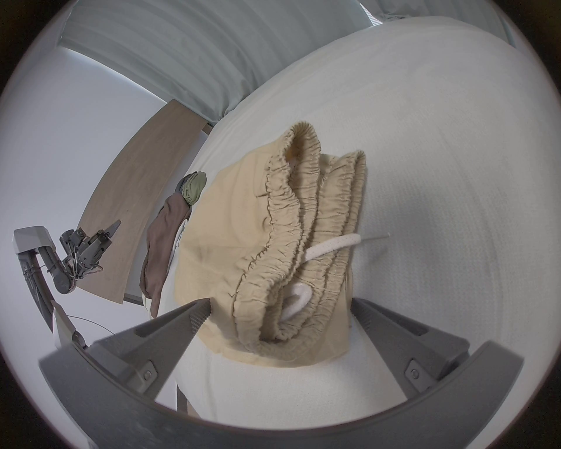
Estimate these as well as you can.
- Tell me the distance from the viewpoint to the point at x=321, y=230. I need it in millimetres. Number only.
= 101
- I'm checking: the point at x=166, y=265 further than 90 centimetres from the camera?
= No
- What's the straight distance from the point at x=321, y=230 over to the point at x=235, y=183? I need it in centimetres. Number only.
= 13.2
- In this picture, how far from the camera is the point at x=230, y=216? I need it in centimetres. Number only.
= 17.3
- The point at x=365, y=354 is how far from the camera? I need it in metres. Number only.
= 0.066
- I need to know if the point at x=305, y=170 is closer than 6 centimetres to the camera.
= No
